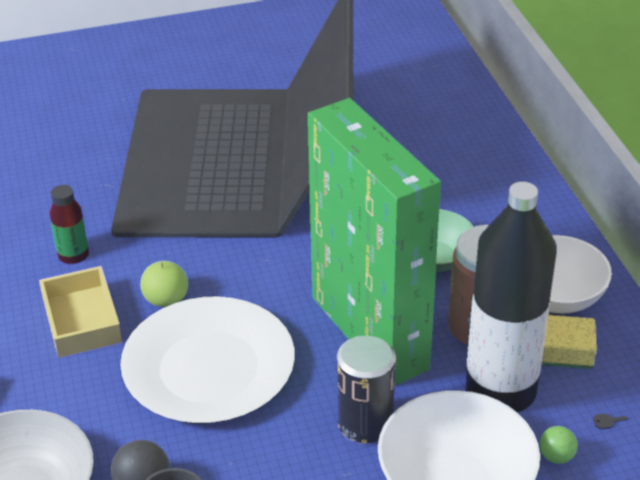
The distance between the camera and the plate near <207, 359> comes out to 1.62 m.
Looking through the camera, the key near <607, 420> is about 1.53 m away.
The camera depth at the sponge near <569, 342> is 1.59 m.
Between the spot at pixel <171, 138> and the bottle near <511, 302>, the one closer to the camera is the bottle near <511, 302>.
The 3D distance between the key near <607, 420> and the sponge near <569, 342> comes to 0.11 m.
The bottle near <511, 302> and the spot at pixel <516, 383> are 0.13 m apart.
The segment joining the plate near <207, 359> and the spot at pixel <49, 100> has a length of 0.65 m.
